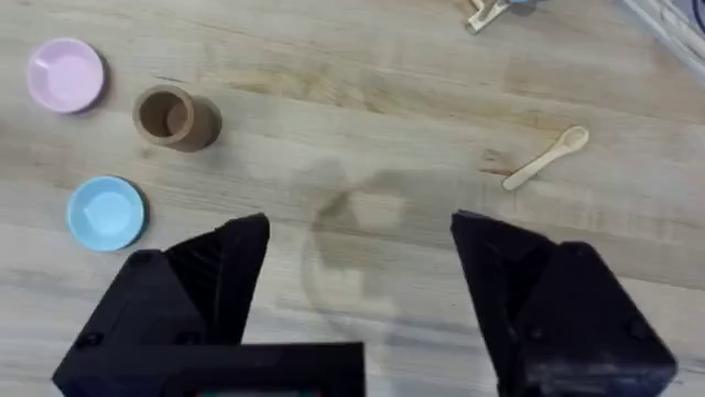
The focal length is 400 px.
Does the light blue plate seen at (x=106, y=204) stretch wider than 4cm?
yes
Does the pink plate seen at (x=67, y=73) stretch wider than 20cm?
no
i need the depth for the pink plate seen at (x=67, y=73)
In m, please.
Looks like 0.430m.
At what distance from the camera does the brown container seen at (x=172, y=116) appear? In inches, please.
The brown container seen at (x=172, y=116) sits about 16.6in away.
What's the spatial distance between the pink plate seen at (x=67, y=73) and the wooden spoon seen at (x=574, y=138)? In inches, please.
Roughly 21.8in.
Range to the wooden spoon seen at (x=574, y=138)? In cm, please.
I'd say 44.4cm.
